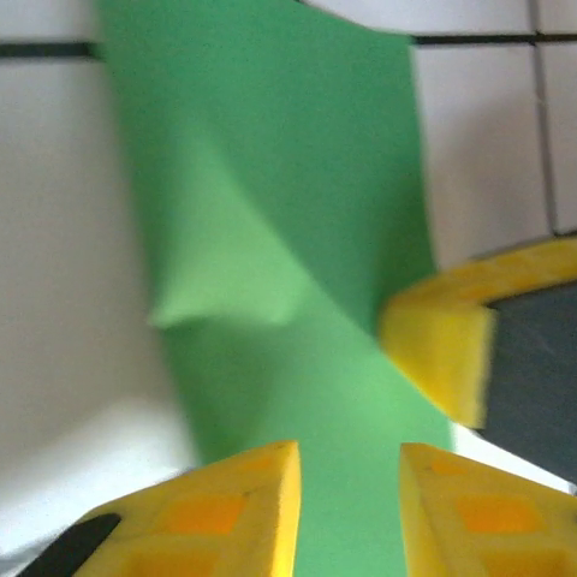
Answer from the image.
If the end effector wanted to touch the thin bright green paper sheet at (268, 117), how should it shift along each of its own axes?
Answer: 0.8in to the left, 2.3in up and 2.3in forward.
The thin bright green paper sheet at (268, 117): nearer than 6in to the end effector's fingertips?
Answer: Yes.
